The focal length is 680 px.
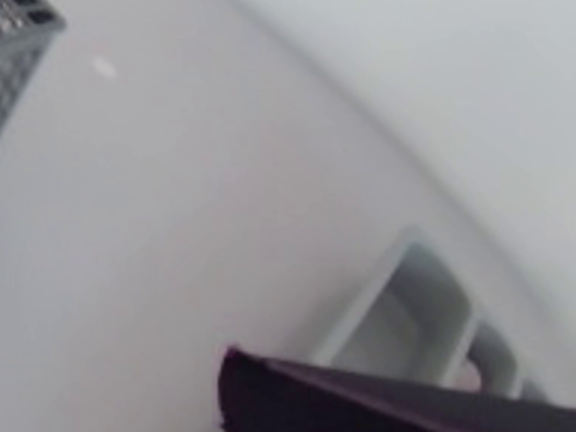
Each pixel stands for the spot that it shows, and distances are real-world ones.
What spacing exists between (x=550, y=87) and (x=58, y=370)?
1.884ft

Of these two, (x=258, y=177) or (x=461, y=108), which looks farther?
(x=461, y=108)

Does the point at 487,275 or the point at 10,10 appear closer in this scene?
the point at 10,10

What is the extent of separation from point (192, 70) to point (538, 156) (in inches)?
15.50

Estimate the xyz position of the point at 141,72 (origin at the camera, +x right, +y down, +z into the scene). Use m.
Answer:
(-0.116, -0.116, 0.534)

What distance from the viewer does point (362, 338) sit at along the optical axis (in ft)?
1.659

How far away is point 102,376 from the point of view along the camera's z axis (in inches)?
13.54

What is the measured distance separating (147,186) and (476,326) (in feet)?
0.887

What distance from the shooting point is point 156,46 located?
0.573m

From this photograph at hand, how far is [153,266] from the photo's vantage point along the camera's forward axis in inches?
16.32

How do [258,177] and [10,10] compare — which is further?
[258,177]

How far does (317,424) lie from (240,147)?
0.479m

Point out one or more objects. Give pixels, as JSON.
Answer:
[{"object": "tray", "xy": [383, 361]}]

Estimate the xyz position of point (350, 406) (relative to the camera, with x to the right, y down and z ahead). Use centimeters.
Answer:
(0.8, 2.2, 7.8)

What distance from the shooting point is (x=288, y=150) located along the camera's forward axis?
600 millimetres

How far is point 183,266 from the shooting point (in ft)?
1.416

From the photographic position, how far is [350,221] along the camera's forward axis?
1.944 feet

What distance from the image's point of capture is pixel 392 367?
50.4 cm
